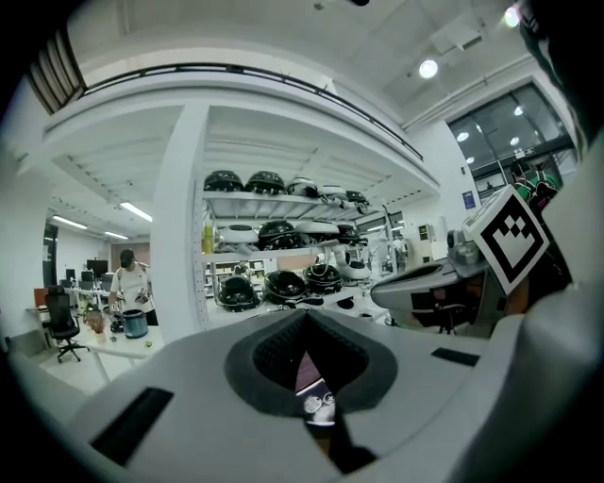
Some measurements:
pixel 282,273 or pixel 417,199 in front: pixel 282,273
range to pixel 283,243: 0.997 meters
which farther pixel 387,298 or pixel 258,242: pixel 258,242
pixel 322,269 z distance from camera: 1.223 meters
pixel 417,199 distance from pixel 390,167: 2.663 meters
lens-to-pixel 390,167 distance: 1.965 meters
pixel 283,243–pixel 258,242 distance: 0.198 meters
